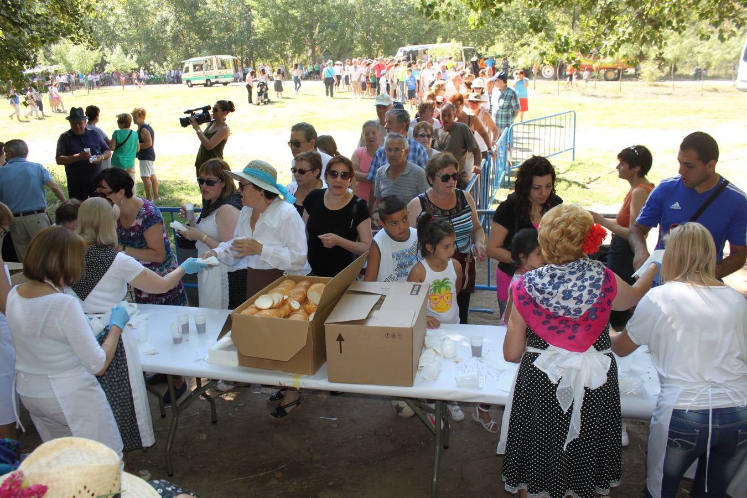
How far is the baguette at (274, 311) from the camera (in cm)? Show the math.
Edges: (256, 316), (289, 307)
Physical size ≈ 17.3 cm
Size in pixels = √((289 - 256)² + (316 - 307)²) = 34 px
Focal length ≈ 580 px
Depth = focal length · physical size / size in pixels = 580 · 17.3 / 34 = 295.1 cm
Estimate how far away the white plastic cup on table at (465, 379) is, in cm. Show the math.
Edges: (455, 380), (479, 380)
Physical size ≈ 11.9 cm
Size in pixels = 479 - 455 = 24 px
Depth = focal length · physical size / size in pixels = 580 · 11.9 / 24 = 287.6 cm
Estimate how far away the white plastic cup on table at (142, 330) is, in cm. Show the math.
Edges: (142, 319), (142, 341)
Physical size ≈ 13.7 cm
Size in pixels = 341 - 319 = 22 px
Depth = focal length · physical size / size in pixels = 580 · 13.7 / 22 = 361.2 cm
